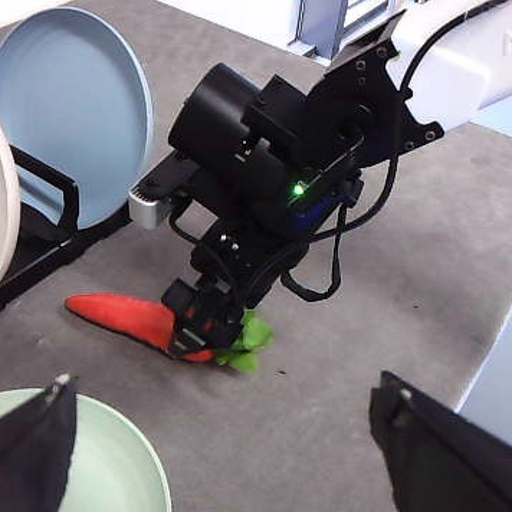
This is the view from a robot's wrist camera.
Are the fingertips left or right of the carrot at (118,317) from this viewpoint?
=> right
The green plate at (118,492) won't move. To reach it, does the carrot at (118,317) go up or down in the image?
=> down
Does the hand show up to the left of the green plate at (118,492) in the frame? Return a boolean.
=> False
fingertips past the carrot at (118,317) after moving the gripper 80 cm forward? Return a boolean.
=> True
